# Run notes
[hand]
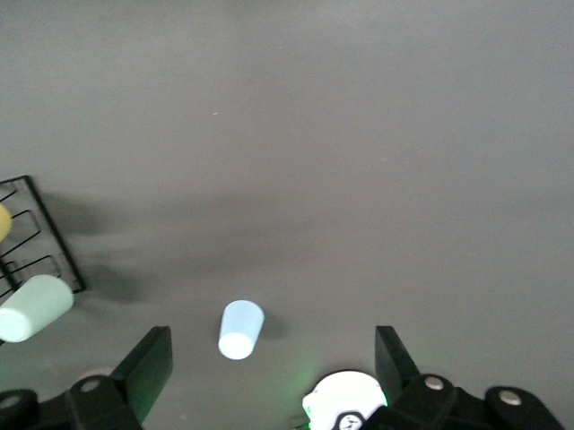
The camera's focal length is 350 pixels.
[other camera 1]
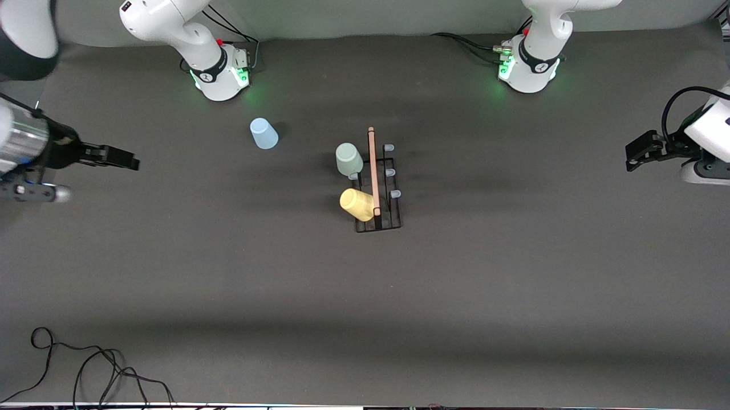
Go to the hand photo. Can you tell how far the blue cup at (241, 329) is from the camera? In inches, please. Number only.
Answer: 23.2
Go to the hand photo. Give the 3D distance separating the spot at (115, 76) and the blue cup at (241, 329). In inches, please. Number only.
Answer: 17.5
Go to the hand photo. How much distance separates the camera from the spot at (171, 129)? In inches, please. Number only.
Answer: 21.1
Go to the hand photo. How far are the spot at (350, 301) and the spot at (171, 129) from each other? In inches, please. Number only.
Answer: 17.0
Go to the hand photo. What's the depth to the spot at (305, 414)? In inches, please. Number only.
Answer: 29.9
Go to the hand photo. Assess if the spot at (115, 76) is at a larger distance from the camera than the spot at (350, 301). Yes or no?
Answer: no
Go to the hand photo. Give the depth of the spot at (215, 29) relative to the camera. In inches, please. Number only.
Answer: 19.0
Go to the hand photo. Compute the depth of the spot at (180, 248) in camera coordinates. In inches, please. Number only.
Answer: 24.2
